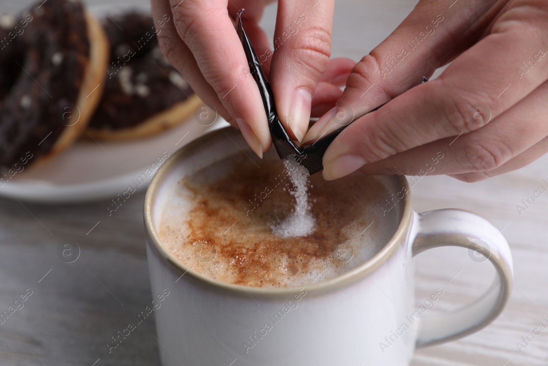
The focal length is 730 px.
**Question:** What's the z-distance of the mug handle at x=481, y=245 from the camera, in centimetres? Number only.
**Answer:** 20.9

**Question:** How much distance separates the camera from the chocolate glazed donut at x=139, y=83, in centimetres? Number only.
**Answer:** 37.1

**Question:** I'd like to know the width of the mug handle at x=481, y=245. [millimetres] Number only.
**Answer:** 29

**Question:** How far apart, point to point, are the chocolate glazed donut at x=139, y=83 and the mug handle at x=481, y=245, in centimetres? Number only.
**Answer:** 21.6

